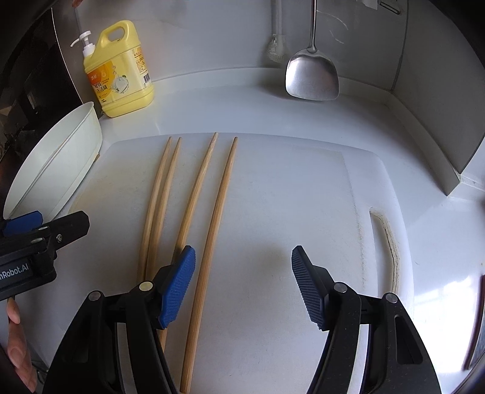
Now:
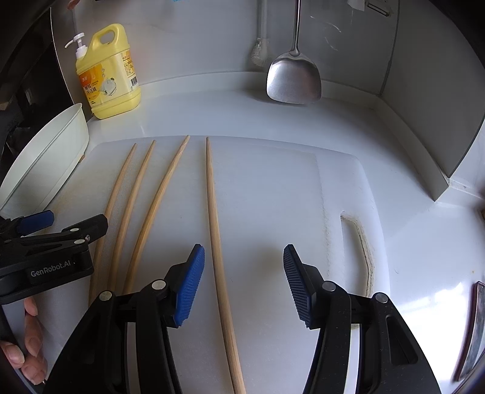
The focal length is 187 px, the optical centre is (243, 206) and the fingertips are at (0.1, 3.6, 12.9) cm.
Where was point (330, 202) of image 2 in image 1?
[359, 199]
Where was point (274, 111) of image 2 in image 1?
[293, 108]
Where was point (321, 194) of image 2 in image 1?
[351, 191]
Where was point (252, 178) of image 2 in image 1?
[284, 177]
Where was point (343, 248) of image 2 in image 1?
[373, 242]
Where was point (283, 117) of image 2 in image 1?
[302, 113]
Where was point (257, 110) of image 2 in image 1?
[275, 106]
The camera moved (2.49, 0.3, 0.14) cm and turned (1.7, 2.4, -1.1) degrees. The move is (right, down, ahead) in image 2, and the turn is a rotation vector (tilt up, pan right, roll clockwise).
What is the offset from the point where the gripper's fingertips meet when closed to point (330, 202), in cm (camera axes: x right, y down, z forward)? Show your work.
In image 1: (359, 199)
Lens distortion: too large to triangulate
Estimated depth ≈ 15.4 cm
Right of the camera ≈ 7.7 cm
Down from the camera ≈ -0.4 cm
From the fingertips = (right, down, depth) - fingertips = (7.7, -0.4, 15.4) - (0.1, 3.6, 12.9) = (7.6, -4.0, 2.5) cm
Between the fingers? no
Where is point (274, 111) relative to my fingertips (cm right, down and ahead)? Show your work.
In image 1: (293, 108)
Lens distortion: too large to triangulate
Estimated depth ≈ 27.0 cm
Right of the camera ≈ 5.0 cm
Down from the camera ≈ -15.3 cm
From the fingertips = (right, down, depth) - fingertips = (5.0, -15.3, 27.0) - (0.1, 3.6, 12.9) = (4.9, -18.9, 14.1) cm
Between the fingers? no
